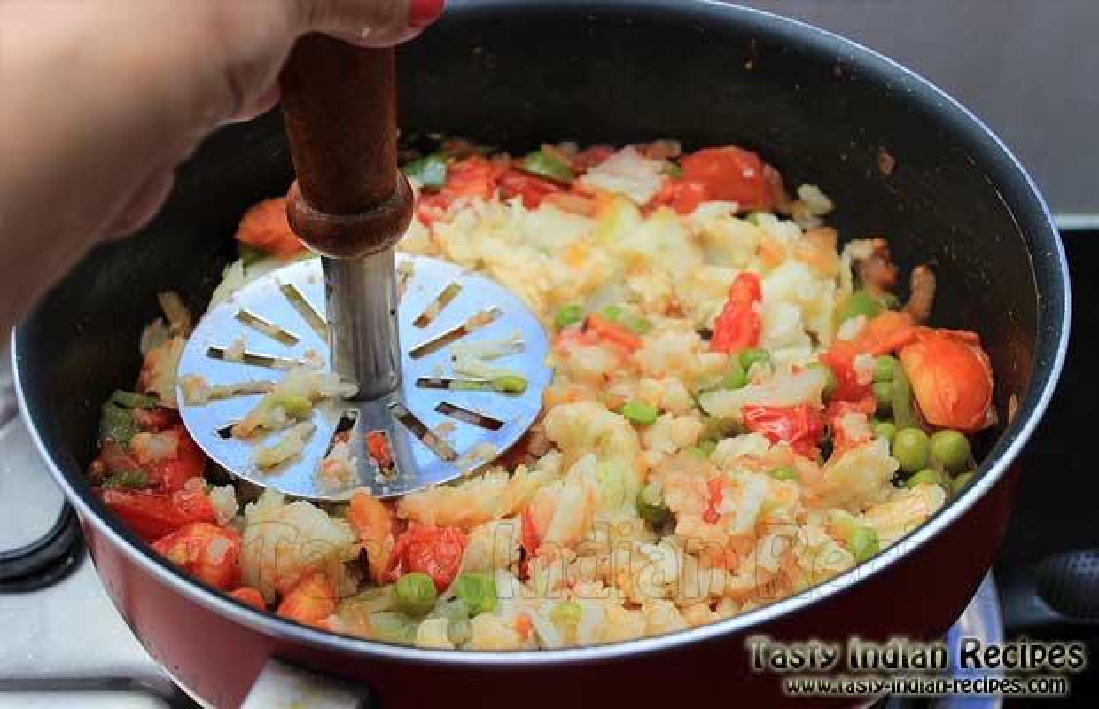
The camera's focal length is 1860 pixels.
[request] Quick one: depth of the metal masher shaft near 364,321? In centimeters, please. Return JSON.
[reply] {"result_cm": 41.9}
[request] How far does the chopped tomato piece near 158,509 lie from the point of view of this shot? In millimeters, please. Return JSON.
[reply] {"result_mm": 421}
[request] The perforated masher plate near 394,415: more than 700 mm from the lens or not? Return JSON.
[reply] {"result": false}
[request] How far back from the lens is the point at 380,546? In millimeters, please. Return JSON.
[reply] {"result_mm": 414}
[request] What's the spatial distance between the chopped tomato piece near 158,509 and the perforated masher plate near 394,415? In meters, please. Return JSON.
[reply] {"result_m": 0.058}
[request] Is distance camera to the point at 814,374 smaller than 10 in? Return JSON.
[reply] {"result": false}
